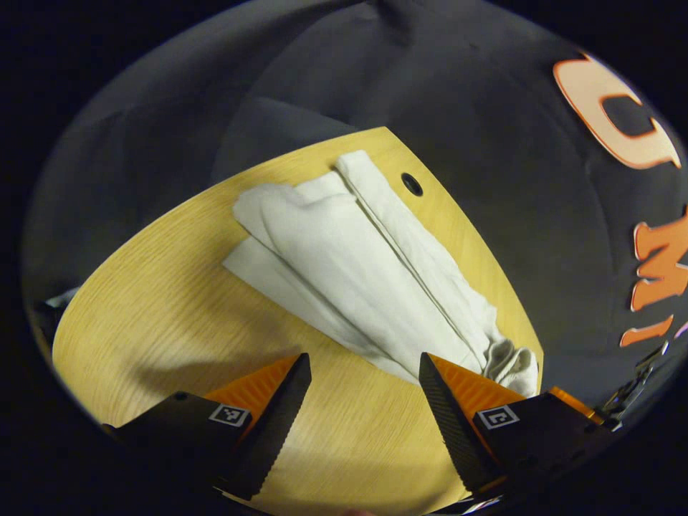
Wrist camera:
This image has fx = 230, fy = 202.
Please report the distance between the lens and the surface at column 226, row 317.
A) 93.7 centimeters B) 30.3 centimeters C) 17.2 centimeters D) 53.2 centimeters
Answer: C
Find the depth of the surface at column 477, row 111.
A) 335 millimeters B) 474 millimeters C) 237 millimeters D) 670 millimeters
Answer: A
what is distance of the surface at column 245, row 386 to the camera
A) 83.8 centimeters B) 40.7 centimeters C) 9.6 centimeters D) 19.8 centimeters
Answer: C
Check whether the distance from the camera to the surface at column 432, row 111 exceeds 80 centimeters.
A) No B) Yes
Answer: A
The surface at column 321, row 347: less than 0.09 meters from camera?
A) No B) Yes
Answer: A
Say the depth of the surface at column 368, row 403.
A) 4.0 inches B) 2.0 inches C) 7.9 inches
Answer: C
